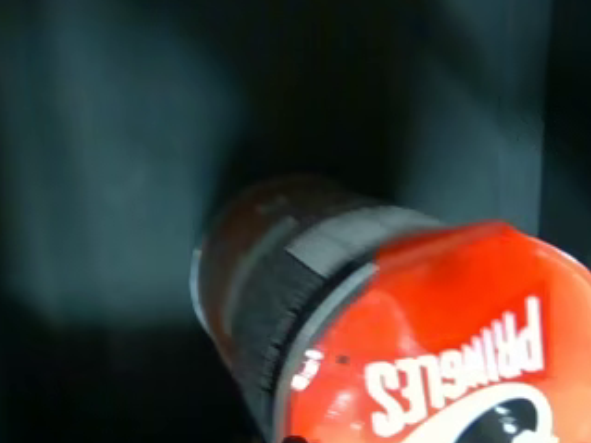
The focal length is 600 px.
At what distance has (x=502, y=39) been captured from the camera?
0.21 metres

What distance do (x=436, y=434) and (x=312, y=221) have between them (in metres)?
0.05

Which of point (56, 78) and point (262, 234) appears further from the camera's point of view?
point (56, 78)

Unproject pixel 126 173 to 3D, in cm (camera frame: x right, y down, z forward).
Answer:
(-5.1, -1.4, 18.1)

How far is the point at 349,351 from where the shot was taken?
0.325 ft

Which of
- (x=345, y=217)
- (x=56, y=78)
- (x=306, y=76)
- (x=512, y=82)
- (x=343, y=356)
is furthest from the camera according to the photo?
(x=512, y=82)

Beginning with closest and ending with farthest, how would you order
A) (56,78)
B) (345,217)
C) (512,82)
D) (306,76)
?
1. (345,217)
2. (56,78)
3. (306,76)
4. (512,82)

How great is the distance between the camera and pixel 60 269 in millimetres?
180

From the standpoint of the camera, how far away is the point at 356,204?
5.61 inches

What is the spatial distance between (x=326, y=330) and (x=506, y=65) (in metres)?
0.15

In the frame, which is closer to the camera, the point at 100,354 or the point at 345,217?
the point at 345,217

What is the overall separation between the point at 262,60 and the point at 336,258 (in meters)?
0.10

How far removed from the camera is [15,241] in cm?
17.4

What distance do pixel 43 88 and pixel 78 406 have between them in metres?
0.10

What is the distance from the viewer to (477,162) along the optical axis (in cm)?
22.0

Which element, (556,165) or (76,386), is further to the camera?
(556,165)

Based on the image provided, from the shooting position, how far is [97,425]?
0.19m

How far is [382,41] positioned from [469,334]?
123 millimetres

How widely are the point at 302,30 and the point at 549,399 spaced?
129mm

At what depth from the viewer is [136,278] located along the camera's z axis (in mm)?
188

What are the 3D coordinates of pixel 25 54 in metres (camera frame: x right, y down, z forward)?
(-0.075, -0.046, 0.166)

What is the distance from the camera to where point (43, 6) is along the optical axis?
166 mm

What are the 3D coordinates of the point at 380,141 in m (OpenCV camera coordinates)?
(0.028, -0.027, 0.207)
